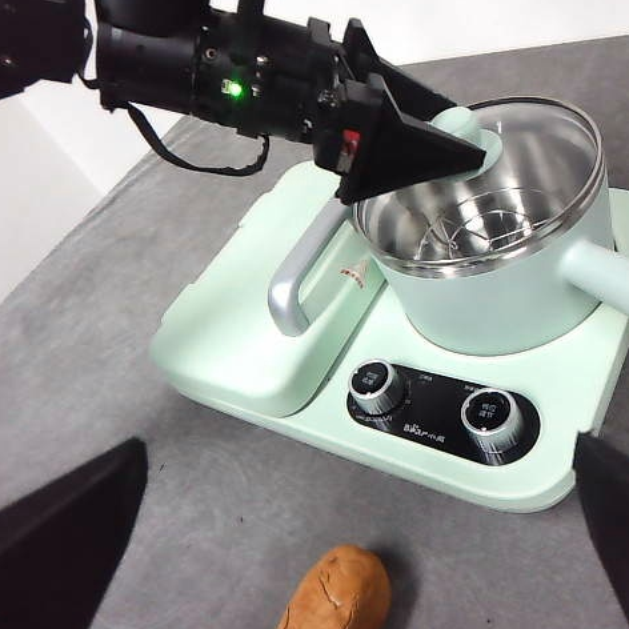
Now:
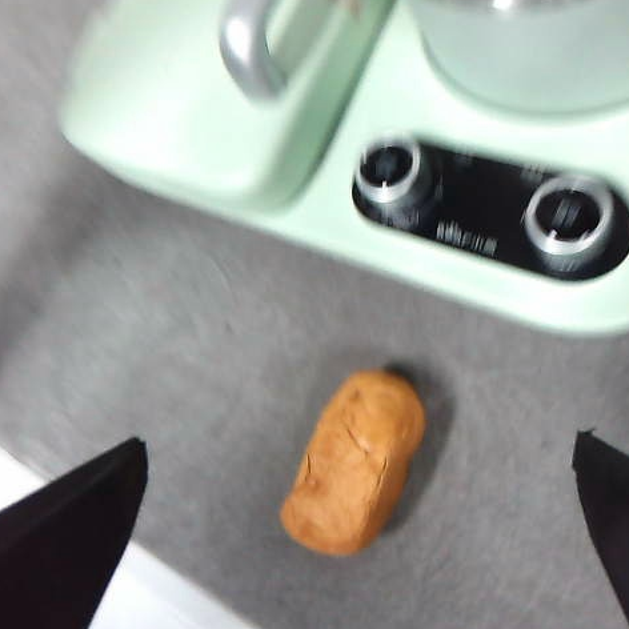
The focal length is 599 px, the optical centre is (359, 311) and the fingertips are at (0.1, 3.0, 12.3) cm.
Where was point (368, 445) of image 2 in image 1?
[338, 600]
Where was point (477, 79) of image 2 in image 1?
[433, 324]
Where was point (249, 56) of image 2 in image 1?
[287, 305]
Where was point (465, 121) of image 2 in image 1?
[427, 355]
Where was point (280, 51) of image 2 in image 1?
[307, 304]
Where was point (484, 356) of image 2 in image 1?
[444, 544]
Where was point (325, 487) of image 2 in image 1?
out of view
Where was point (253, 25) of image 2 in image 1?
[292, 286]
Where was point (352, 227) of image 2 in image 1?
[343, 424]
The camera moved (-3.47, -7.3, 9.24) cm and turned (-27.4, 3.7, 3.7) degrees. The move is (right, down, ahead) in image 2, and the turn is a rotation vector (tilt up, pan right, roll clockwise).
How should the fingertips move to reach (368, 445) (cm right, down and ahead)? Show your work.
Same point in image 1: (338, 600)
Lens distortion: small
Without the rotation = (338, 600) rotated by (27.4, -3.7, -3.7) degrees = (311, 296)
Shift in y = 296 − 445 = -149 px
Pixels from centre = 296 − 311 = -15 px
Depth = (focal length × move down − pixels from centre × move ahead) / shift = (599 × (-7.3) − (-15) × 9.24) / (-149) = (-4372.7 − (-138.6)) / (-149) = -4234.1 / (-149) = 28.4 cm
Right of the camera = (x − centre x) × depth / focal length = (368 − 359) × 28.4 / 599 = 0.4 cm
Down from the camera = (y − centre y) × depth / focal length = (445 − 311) × 28.4 / 599 = 6.4 cm
Offset = (right, down, depth) − fingertips = (0.4, 6.4, 28.4) − (0.1, 3.0, 12.3) = (0.3, 3.4, 16.1) cm
Between the fingers? no
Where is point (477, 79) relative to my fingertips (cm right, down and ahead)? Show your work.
Same point in image 1: (433, 324)
Lens distortion: small
Without the rotation = (433, 324) rotated by (27.4, -3.7, -3.7) degrees = (390, 14)
Shift in x = 390 − 477 = -87 px
Pixels from centre = 390 − 359 = 31 px
Depth = (focal length × move right − pixels from centre × move ahead) / shift = (599 × (-3.47) − 31 × 9.24) / (-87) = (-2078.53 − 286.44) / (-87) = -2364.97 / (-87) = 27.2 cm
Right of the camera = (x − centre x) × depth / focal length = (477 − 359) × 27.2 / 599 = 5.4 cm
Down from the camera = (y − centre y) × depth / focal length = (79 − 311) × 27.2 / 599 = -10.5 cm
Offset = (right, down, depth) − fingertips = (5.4, -10.5, 27.2) − (0.1, 3.0, 12.3) = (5.3, -13.5, 14.9) cm
Between the fingers? no
